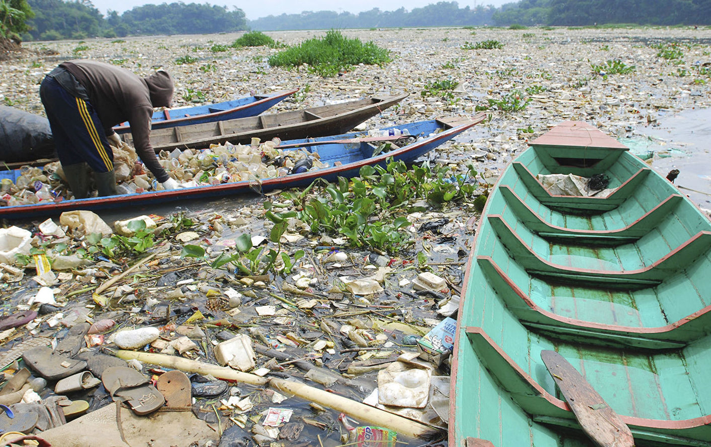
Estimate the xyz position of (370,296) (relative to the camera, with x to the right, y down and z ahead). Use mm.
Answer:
(116, 584, 3375)

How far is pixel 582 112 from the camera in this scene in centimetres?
862

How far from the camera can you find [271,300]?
334cm

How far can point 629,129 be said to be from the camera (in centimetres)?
759

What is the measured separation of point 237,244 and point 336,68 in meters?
11.0

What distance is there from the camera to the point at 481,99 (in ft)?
32.8

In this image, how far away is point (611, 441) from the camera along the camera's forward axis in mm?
1737

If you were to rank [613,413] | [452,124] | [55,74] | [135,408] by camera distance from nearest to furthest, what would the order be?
[613,413]
[135,408]
[55,74]
[452,124]

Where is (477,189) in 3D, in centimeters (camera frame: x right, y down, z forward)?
(156, -44, 540)

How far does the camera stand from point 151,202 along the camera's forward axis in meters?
4.91

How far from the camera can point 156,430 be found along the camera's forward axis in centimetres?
217

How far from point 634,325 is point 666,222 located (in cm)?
101

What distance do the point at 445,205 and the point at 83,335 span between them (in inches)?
145

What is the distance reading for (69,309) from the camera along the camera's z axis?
325 centimetres

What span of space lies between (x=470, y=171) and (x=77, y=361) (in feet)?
15.4

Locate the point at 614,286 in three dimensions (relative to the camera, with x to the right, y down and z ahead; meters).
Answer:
(1.80, 0.44, 2.94)

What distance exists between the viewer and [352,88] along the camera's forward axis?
11445 mm

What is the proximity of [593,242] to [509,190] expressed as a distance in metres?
0.83

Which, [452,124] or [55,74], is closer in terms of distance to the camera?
[55,74]

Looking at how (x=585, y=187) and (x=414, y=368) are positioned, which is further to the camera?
(x=585, y=187)

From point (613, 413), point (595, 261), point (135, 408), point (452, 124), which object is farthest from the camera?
point (452, 124)

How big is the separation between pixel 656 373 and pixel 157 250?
4.04m

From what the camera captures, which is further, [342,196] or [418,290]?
[342,196]
